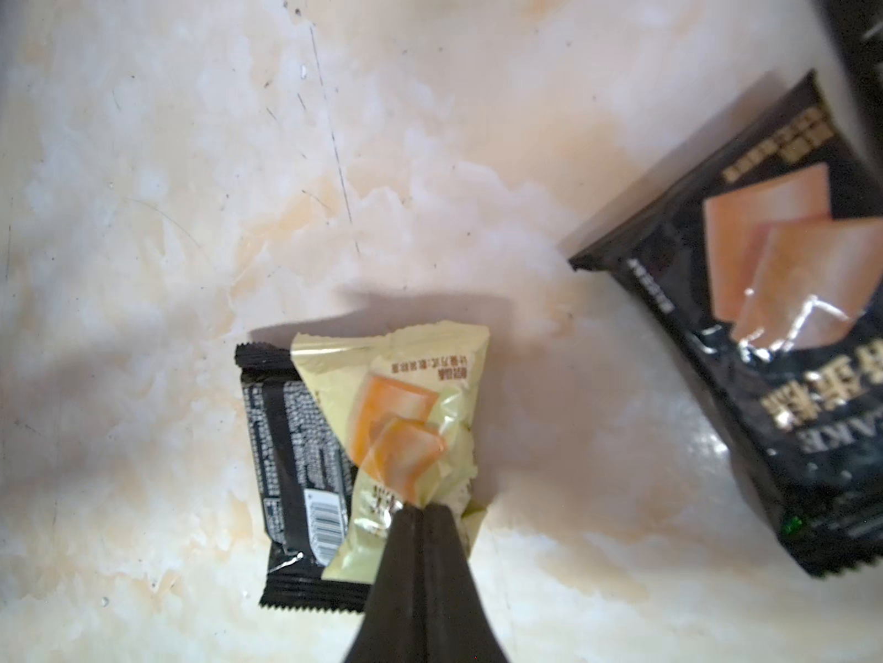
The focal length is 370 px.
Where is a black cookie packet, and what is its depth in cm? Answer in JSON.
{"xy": [306, 473], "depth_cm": 12.0}
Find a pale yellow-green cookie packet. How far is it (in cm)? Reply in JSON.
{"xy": [394, 385], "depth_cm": 9.5}
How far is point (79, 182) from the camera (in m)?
0.169
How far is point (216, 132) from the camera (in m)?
0.139
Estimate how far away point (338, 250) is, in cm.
12.6
